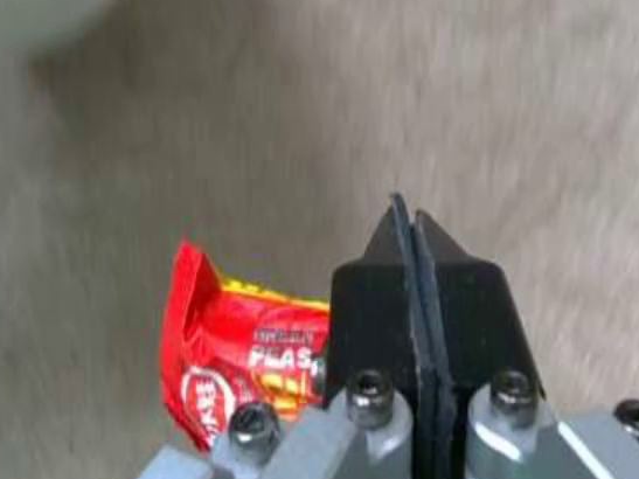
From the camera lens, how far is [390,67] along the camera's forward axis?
0.312 meters

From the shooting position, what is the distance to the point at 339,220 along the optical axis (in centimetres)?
30.9

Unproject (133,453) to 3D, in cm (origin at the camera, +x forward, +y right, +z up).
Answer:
(31.3, -10.0, -8.8)

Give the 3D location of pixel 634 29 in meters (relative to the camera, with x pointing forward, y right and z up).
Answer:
(0.288, 0.168, 0.084)

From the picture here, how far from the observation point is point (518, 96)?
11.17 inches

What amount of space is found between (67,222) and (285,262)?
5.58 inches

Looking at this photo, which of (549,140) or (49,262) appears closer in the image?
(549,140)

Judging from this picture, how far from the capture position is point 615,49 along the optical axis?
0.286 meters

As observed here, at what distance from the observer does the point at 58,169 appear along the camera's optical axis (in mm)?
364

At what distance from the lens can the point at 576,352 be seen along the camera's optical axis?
9.42 inches

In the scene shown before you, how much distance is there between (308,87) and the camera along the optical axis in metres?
0.329

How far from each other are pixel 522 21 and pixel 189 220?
8.14 inches

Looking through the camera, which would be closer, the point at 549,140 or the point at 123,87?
the point at 549,140

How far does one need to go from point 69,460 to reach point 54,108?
16.5 centimetres

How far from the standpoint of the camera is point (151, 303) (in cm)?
33.9

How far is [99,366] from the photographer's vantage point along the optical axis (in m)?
0.330

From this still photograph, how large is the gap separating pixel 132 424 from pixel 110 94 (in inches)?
6.07

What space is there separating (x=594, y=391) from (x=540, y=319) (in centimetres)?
3.2

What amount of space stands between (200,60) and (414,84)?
13.4cm

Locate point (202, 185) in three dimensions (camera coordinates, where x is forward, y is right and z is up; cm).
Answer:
(34.1, -6.8, 2.4)
